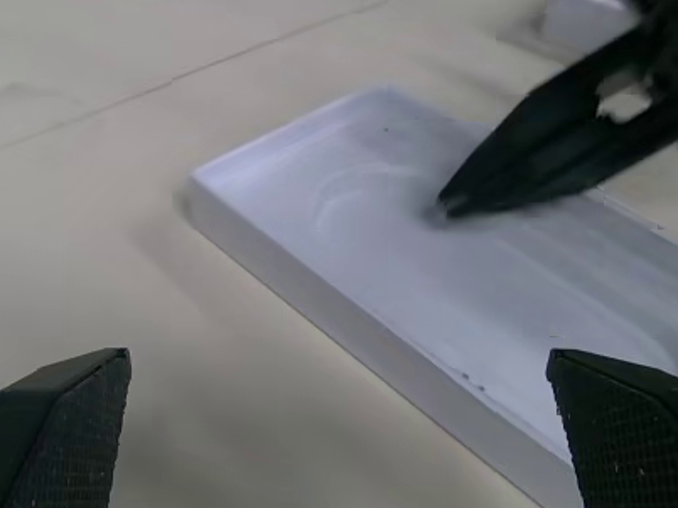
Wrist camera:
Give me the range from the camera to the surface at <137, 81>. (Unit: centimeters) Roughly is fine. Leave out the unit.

29

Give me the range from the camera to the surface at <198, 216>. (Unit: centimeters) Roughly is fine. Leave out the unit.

23

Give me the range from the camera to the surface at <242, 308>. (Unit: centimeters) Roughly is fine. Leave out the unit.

20

